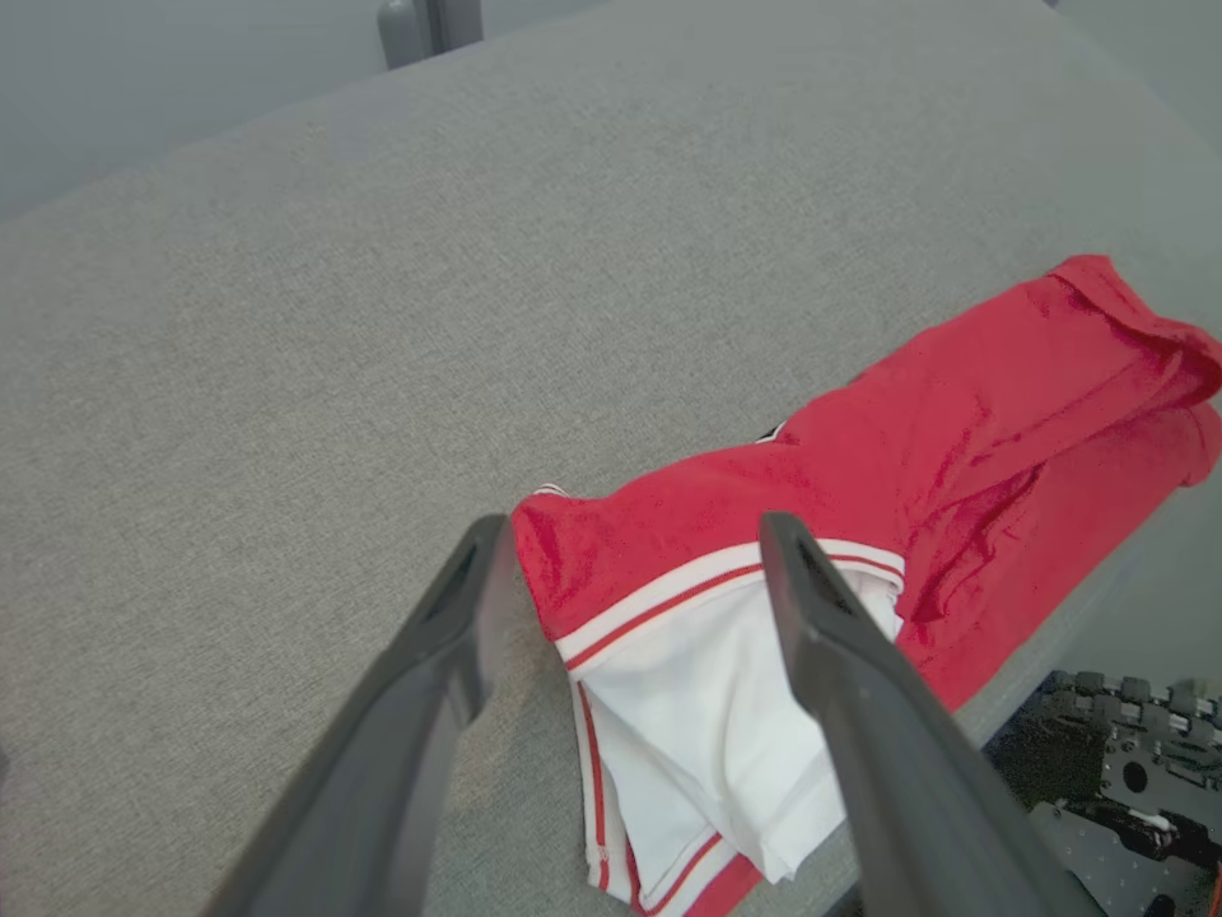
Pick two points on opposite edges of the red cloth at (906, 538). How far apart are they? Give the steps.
Real size ≈ 15.4 cm
Opposite edges: (840, 388), (974, 693)
Apparent size = sqrt((974 - 840)^2 + (693 - 388)^2) = 333 px
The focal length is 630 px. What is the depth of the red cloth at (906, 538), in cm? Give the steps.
Depth = focal length * real size / apparent size = 630 * 15.4 / 333 = 29.1 cm
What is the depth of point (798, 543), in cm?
9.8
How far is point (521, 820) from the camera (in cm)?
24.0
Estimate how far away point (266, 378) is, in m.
0.280
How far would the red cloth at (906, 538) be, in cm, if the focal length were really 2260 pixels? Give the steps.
Depth = focal length * real size / apparent size = 2260 * 15.4 / 333 = 104.5 cm
